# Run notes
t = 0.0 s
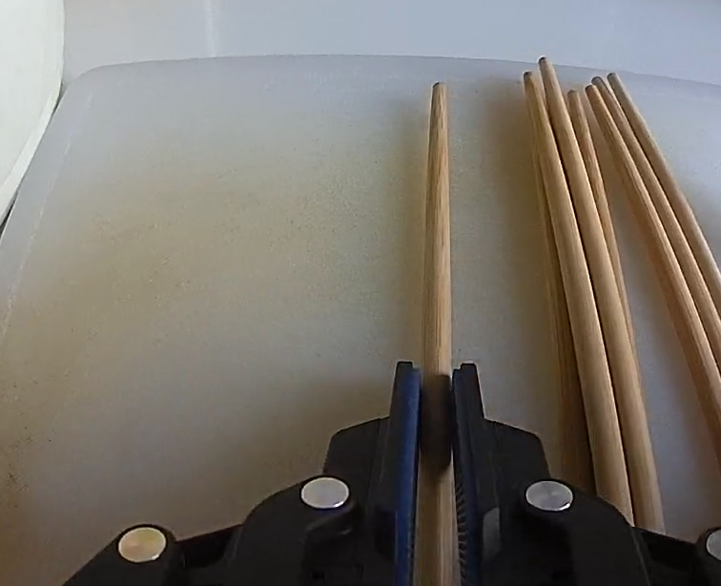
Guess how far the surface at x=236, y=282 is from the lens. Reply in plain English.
15.0 cm from the camera.
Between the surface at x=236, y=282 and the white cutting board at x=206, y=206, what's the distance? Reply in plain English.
About 2.7 cm, straight-line.
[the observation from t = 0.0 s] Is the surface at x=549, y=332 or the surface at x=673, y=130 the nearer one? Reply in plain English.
Pretty sure it's the surface at x=549, y=332.
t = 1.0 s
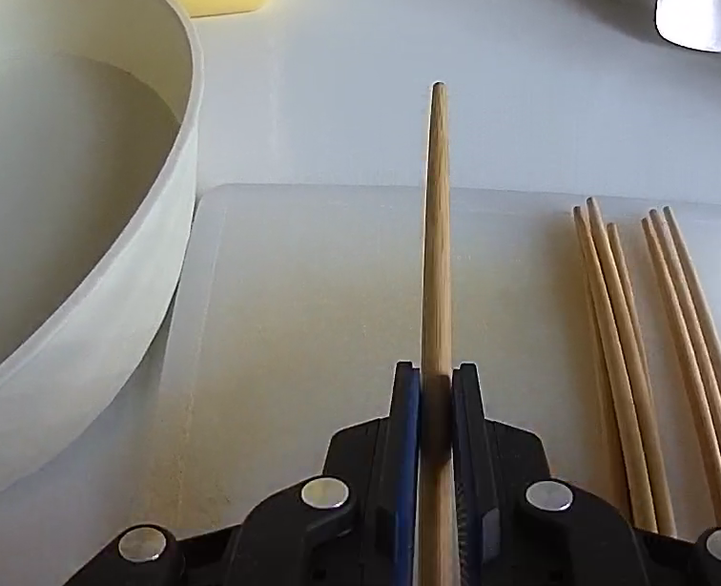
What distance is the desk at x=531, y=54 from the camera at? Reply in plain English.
Maybe 34.9 cm.
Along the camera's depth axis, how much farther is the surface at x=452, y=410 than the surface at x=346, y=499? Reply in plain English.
Roughly 2.8 cm.
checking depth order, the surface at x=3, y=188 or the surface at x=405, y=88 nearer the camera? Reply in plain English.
It's the surface at x=3, y=188.
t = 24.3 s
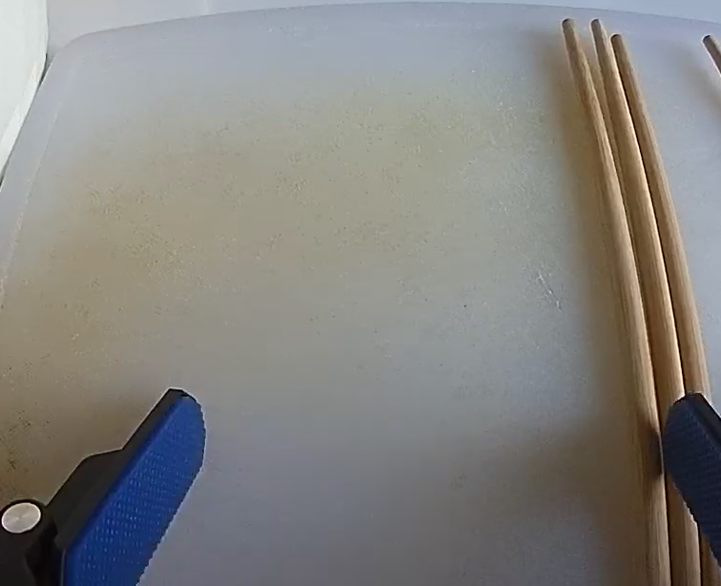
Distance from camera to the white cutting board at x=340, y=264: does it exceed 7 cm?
Yes
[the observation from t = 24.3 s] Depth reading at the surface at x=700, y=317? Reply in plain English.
The surface at x=700, y=317 sits about 12.9 cm away.
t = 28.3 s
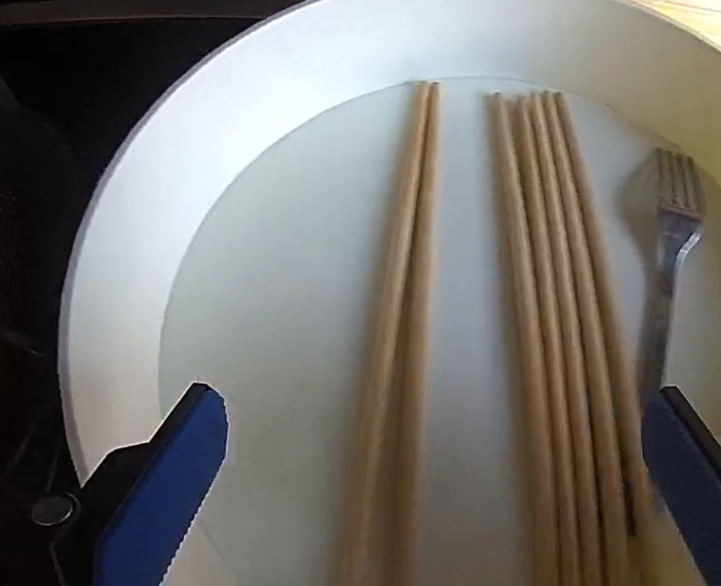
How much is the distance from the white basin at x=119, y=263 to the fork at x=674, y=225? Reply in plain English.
I'd say 21.3 cm.
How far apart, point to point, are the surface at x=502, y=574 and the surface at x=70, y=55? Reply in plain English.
It comes to 39.0 cm.
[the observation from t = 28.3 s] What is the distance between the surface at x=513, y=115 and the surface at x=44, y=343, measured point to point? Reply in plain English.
About 22.0 cm.
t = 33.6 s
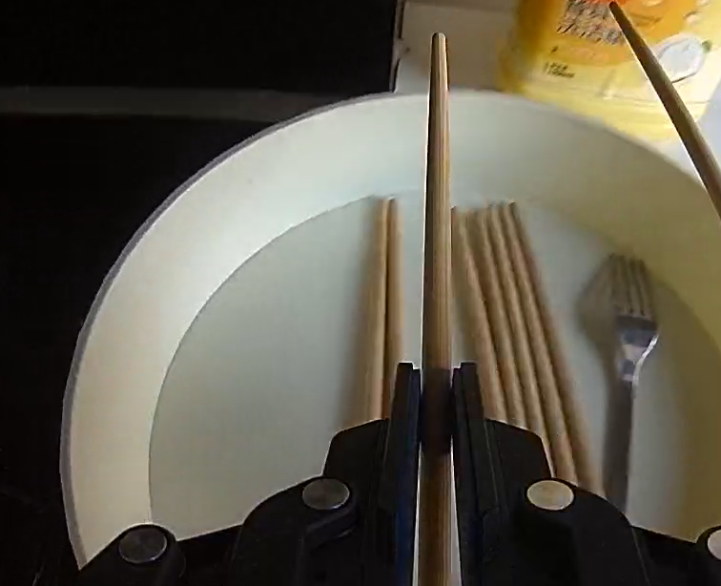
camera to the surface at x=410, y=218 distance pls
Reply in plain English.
That's 27.6 cm.
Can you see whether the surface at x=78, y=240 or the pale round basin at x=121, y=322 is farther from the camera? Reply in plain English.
The surface at x=78, y=240 is farther.
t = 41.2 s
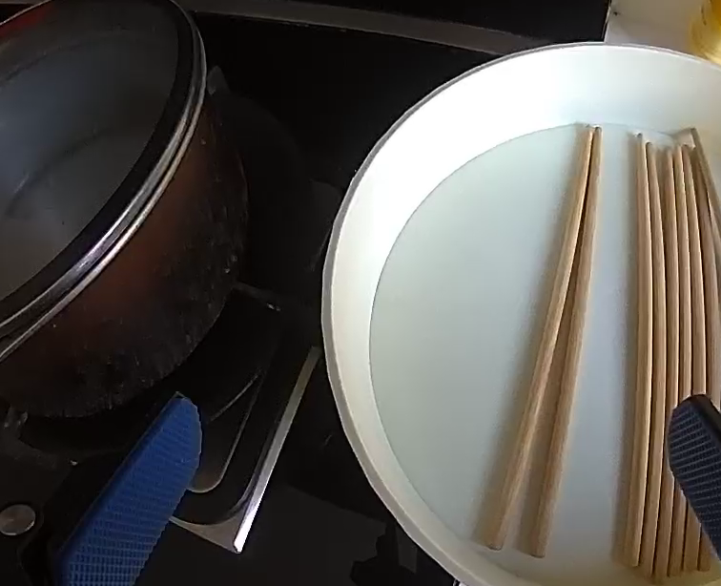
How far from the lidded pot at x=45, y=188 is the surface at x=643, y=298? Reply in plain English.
About 32.5 cm apart.
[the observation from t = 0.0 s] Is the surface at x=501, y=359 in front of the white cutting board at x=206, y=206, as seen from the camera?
Yes
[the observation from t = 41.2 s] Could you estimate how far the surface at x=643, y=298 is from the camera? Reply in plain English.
Approximately 26.5 cm.
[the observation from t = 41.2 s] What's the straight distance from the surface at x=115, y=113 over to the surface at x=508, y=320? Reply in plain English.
Around 22.4 cm, point to point.
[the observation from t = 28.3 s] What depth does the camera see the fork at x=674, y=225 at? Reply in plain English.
Depth: 21.1 cm.
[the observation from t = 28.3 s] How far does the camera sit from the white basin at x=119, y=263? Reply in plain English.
Somewhere near 19.4 cm.
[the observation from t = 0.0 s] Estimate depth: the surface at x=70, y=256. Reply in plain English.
Maybe 15.3 cm.
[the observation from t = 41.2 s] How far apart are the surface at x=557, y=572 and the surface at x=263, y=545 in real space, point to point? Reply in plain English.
roughly 14.0 cm
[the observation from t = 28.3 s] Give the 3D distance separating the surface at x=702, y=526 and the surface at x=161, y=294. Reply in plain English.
They're about 19.8 cm apart.
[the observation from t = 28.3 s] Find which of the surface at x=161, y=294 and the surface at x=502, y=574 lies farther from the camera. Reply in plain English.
The surface at x=161, y=294, it's more distant.
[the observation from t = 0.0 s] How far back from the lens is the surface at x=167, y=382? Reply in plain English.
I'd estimate 13.6 cm.
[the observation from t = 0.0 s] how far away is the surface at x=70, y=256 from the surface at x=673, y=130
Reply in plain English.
20.4 cm or so.
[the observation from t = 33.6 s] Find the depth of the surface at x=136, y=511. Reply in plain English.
19.6 cm, roughly.
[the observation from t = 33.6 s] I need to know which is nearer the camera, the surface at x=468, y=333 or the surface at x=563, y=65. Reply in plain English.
Pretty sure it's the surface at x=468, y=333.
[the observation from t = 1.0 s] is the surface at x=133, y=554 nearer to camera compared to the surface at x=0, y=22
Yes
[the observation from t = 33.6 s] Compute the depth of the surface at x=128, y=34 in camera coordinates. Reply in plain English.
Depth: 30.9 cm.
